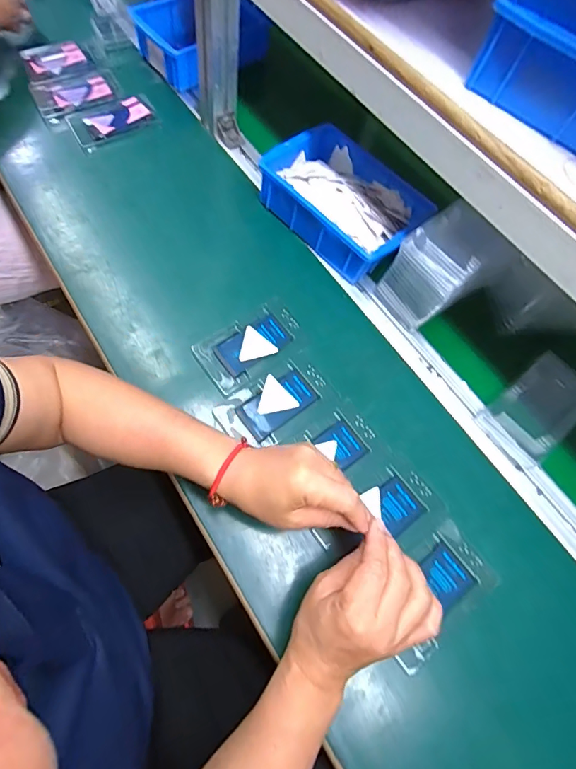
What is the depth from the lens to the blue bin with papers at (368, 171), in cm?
55.7
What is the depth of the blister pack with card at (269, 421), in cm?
46.5
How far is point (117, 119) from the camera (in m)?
0.628
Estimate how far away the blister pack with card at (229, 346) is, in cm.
49.3
